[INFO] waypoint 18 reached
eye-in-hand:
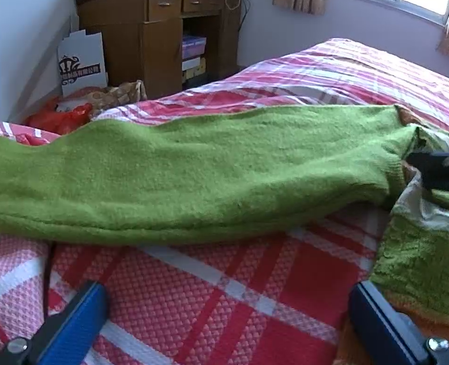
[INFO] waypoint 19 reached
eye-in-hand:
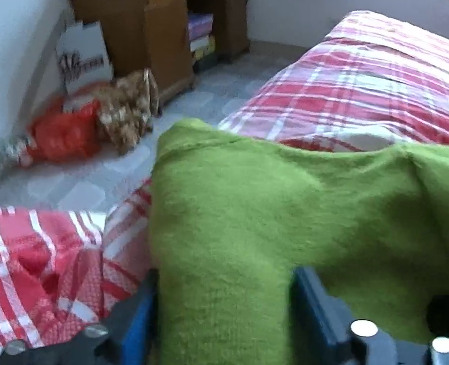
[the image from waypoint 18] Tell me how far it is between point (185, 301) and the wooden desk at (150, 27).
Around 1452mm
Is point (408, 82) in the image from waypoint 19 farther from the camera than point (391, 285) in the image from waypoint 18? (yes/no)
Yes
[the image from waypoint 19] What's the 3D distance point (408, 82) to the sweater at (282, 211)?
Around 340mm
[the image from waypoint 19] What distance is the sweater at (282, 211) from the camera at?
Around 132mm
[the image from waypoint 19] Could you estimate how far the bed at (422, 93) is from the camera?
Around 301mm
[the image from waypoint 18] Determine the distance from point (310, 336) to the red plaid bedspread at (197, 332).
Around 42mm
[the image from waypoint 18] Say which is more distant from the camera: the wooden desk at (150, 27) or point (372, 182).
The wooden desk at (150, 27)
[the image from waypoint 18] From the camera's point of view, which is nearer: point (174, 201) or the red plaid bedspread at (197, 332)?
The red plaid bedspread at (197, 332)
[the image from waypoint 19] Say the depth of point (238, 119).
Around 277mm
